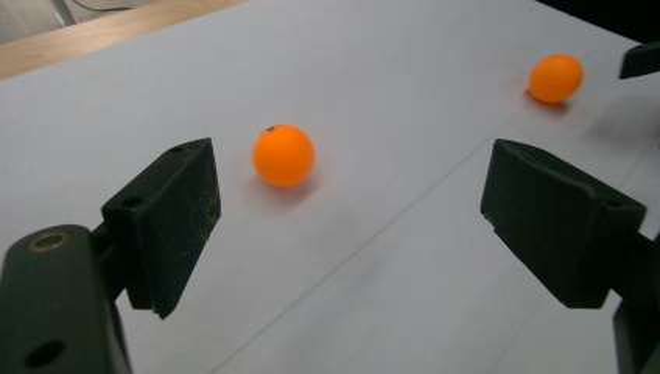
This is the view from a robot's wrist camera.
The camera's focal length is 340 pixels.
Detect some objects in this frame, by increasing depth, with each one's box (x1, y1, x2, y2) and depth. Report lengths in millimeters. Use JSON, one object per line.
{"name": "orange ball", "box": [252, 125, 314, 187], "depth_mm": 203}
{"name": "orange ball", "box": [529, 55, 584, 104], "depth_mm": 283}

